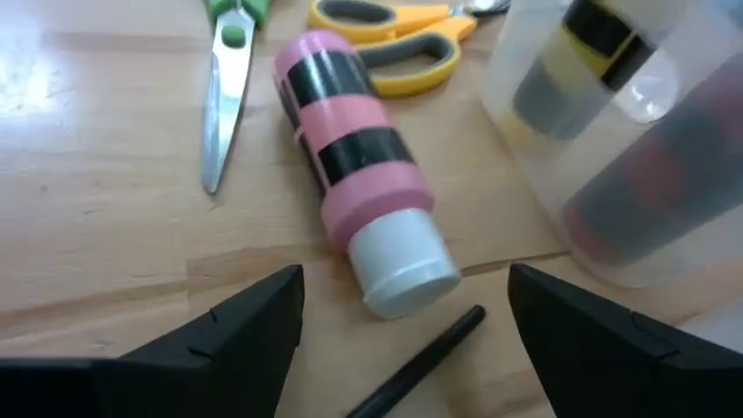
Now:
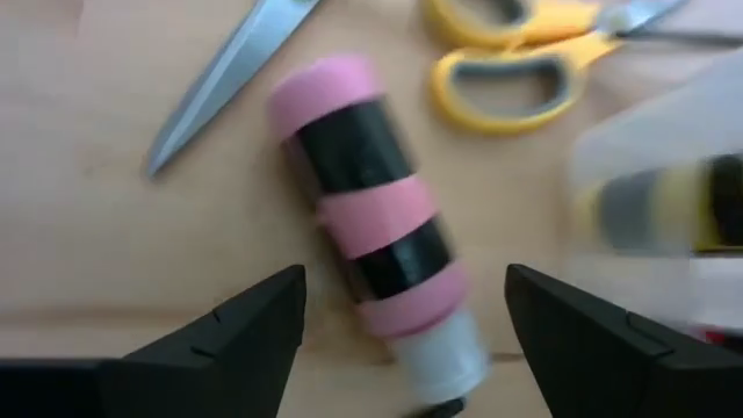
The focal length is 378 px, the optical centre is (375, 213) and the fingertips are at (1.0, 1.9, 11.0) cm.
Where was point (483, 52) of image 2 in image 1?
[374, 42]
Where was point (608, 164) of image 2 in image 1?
[509, 78]
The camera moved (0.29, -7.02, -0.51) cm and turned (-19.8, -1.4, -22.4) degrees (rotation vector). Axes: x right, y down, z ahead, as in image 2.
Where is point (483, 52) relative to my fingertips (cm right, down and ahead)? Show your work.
Match in image 1: (374, 42)
Lens distortion: small
Corrected for the turn = (374, 42) rotated by (19.8, 1.4, 22.4) degrees = (497, -131)
Shift in y = -131 - 52 = -183 px
Pixels from centre = -131 - 213 = -344 px
Depth = (focal length × move down - pixels from centre × move ahead) / shift = (378 × (-7.02) - (-344) × (-0.51)) / (-183) = (-2653.56 - 175.44) / (-183) = -2829 / (-183) = 15.5 cm
Right of the camera = (x - centre x) × depth / focal length = (483 - 375) × 15.5 / 378 = 4.4 cm
Down from the camera = (y - centre y) × depth / focal length = (52 - 213) × 15.5 / 378 = -6.6 cm
Offset = (right, down, depth) - fingertips = (4.4, -6.6, 15.5) - (1.0, 1.9, 11.0) = (3.4, -8.5, 4.5) cm
Between the fingers? no
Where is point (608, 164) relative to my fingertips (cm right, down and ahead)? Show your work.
Match in image 1: (509, 78)
Lens distortion: small
Corrected for the turn = (509, 78) rotated by (19.8, 1.4, 22.4) degrees = (623, -13)
Shift in y = -13 - 164 = -177 px
Pixels from centre = -13 - 213 = -226 px
Depth = (focal length × move down - pixels from centre × move ahead) / shift = (378 × (-7.02) - (-226) × (-0.51)) / (-177) = (-2653.56 - 115.26) / (-177) = -2768.82 / (-177) = 15.6 cm
Right of the camera ≈ 9.8 cm
Down from the camera ≈ -2.0 cm
Offset = (right, down, depth) - fingertips = (9.8, -2.0, 15.6) - (1.0, 1.9, 11.0) = (8.8, -3.9, 4.6) cm
Between the fingers? no
